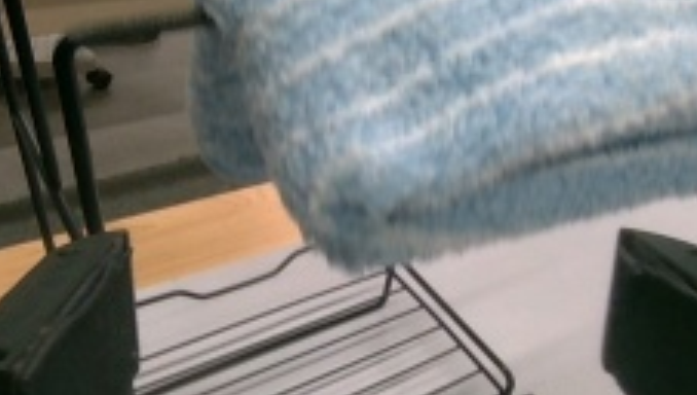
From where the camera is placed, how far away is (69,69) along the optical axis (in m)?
0.13

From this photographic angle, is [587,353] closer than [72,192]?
Yes

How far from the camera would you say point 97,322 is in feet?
0.26

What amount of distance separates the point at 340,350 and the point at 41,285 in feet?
1.14

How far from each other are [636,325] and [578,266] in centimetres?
44.1

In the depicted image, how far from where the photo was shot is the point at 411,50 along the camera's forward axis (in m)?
0.14

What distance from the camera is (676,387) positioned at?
8.5cm

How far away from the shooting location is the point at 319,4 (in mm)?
139

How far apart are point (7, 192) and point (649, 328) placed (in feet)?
5.04

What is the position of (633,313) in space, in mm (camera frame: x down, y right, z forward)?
(16, 38, 92)

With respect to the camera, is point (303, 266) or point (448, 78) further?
point (303, 266)

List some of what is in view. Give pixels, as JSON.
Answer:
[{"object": "towel", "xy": [479, 47]}]

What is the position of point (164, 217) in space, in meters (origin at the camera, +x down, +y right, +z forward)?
(0.016, -0.145, 0.518)

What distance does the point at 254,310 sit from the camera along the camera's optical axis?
0.43 m

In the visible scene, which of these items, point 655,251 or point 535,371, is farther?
point 535,371

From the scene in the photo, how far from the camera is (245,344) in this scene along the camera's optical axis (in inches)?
16.04

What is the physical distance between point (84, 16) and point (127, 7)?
0.09 m

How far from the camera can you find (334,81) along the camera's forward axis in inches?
5.42
